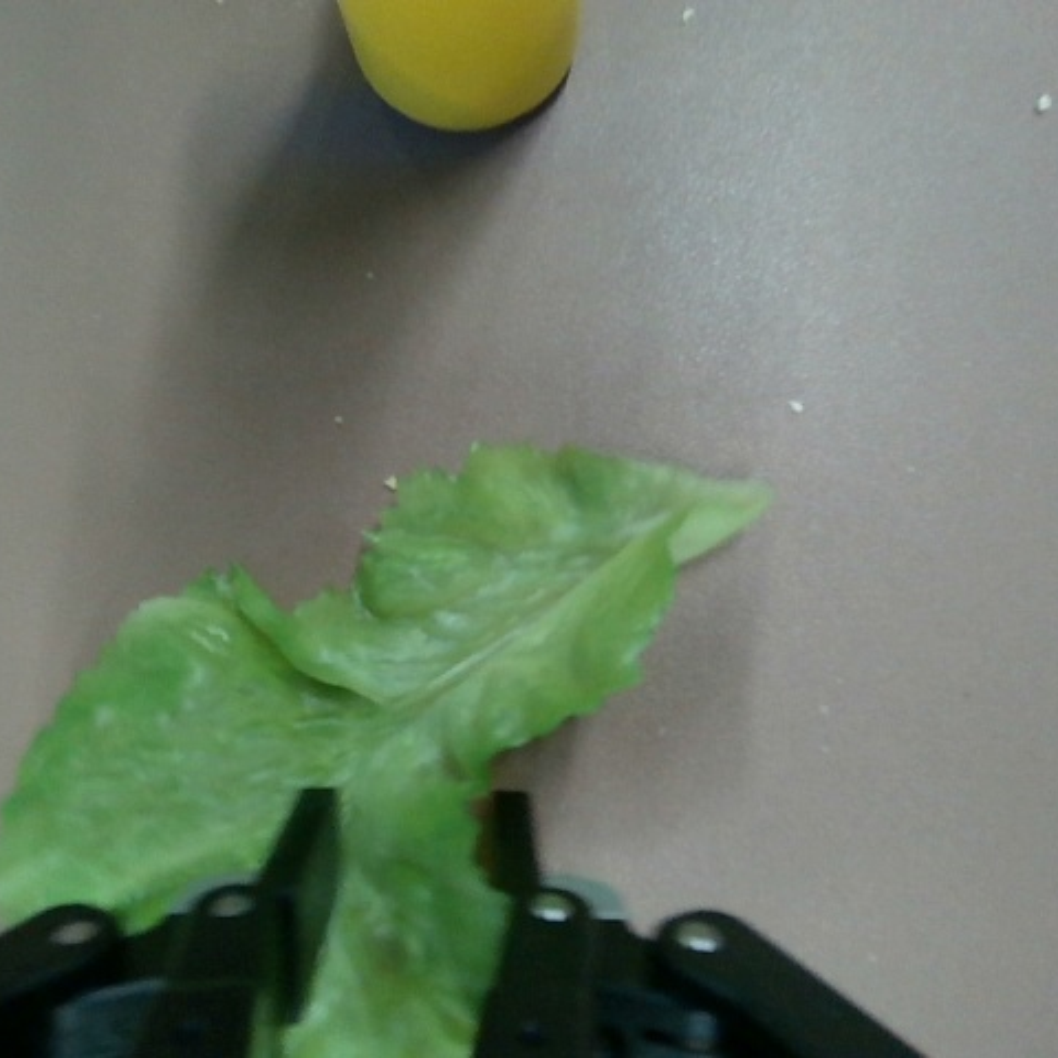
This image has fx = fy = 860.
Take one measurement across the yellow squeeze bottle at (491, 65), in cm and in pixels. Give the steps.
True size ≈ 4.1 cm
Edge pixels: (360, 65), (569, 65)
Size in pixels = 569 - 360 = 209 px
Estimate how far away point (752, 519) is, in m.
0.166
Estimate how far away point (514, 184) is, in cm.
17.7
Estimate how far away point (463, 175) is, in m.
0.178
